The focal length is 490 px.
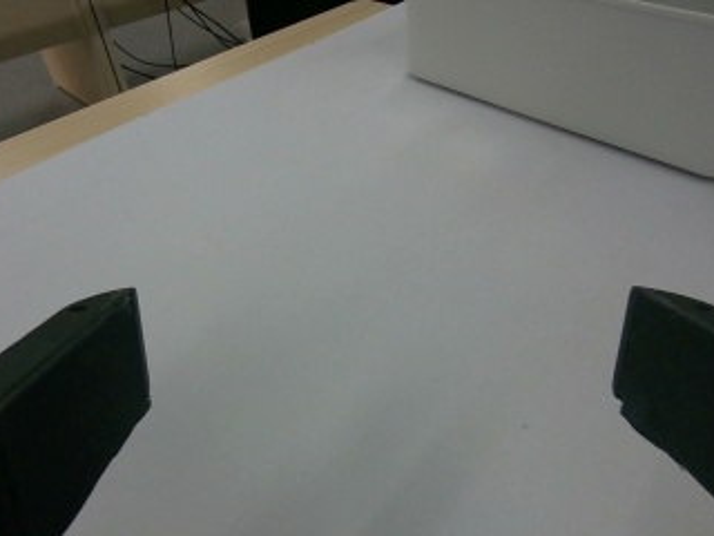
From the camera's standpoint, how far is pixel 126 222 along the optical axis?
291mm

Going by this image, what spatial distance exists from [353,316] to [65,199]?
0.21 metres

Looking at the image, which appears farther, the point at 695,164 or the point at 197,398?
the point at 695,164

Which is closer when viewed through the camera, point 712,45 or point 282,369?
point 282,369

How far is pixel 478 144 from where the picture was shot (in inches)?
14.32

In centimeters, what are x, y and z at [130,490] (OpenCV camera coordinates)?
(-8.6, 8.4, 18.0)

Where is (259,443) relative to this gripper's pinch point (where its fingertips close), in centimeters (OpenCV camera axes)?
(-4.5, 6.4, 8.2)

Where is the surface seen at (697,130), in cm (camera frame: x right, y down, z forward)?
(21.3, -8.6, 30.8)

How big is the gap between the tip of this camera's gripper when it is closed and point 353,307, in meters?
0.14

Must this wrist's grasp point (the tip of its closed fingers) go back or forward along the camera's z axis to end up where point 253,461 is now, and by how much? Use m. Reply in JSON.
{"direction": "forward", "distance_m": 0.076}

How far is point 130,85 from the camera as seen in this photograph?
1791mm

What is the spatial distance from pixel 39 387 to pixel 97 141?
0.35m

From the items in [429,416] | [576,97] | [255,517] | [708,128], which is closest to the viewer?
[255,517]

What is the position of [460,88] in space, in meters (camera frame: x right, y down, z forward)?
(0.084, -0.146, 0.397)

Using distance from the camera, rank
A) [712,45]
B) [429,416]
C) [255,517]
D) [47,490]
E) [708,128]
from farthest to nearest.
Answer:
1. [708,128]
2. [712,45]
3. [429,416]
4. [255,517]
5. [47,490]

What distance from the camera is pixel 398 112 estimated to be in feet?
1.30

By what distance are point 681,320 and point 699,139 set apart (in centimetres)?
29.6

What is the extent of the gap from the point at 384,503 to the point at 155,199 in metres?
0.23

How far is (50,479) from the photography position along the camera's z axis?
6.3 centimetres

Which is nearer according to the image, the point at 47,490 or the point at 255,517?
the point at 47,490

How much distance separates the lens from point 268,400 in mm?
210

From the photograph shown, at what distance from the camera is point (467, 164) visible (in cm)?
34.5

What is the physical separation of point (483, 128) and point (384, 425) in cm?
26.2

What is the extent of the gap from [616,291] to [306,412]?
17.7 centimetres

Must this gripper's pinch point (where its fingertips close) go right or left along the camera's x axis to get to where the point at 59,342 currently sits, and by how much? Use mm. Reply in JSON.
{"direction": "left", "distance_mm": 49}

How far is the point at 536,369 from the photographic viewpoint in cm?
22.6

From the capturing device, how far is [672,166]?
0.35 meters
